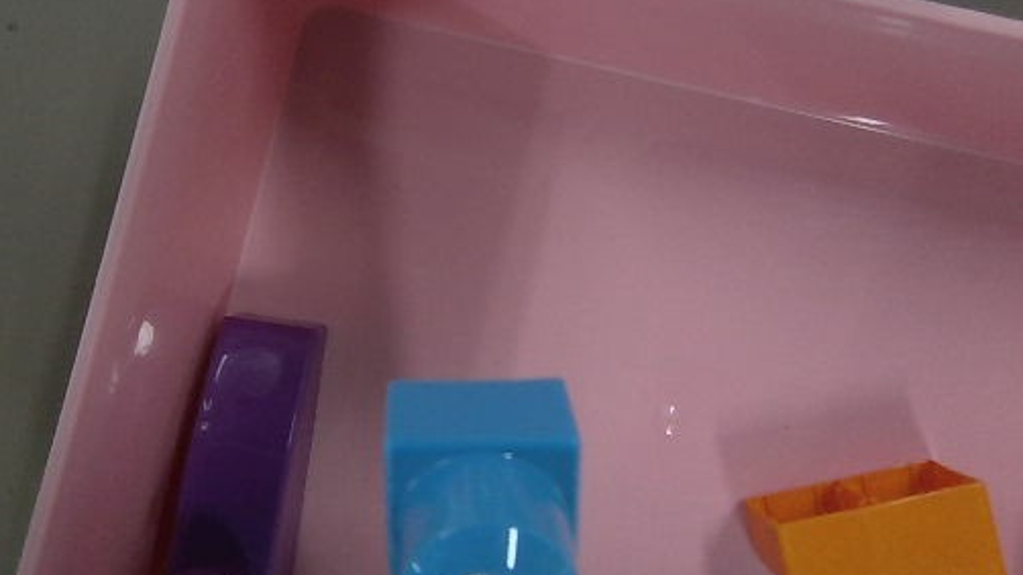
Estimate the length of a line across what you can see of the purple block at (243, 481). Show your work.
Actual span ≈ 3.7 cm
Edges: (184, 473), (301, 490)
Apparent span = √((301 - 184)² + (490 - 473)²) = 118 px
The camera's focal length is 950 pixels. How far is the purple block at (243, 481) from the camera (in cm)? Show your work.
Distance = focal length × actual span / apparent span = 950 × 3.7 / 118 = 29.8 cm
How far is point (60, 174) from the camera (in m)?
0.333
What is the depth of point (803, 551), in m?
0.278
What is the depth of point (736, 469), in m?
0.311
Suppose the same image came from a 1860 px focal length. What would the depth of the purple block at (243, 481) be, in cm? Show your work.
Distance = focal length × actual span / apparent span = 1860 × 3.7 / 118 = 58.3 cm
